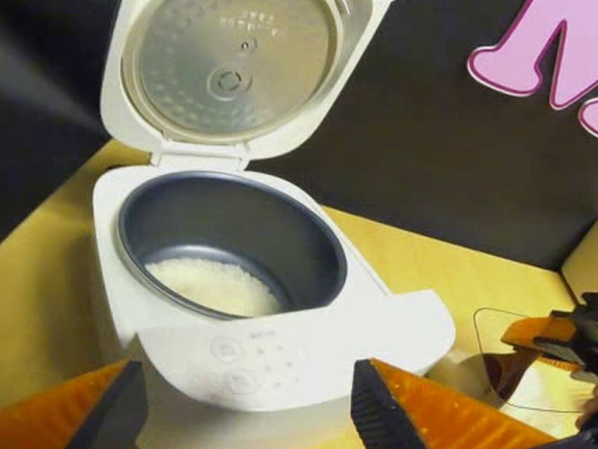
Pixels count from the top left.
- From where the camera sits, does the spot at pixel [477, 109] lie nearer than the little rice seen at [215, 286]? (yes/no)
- No
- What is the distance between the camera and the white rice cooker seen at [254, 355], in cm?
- 22.8 cm
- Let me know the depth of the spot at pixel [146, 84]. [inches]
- 14.0 in
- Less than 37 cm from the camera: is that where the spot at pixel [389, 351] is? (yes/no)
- Yes
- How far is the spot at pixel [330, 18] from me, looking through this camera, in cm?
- 37.2 cm
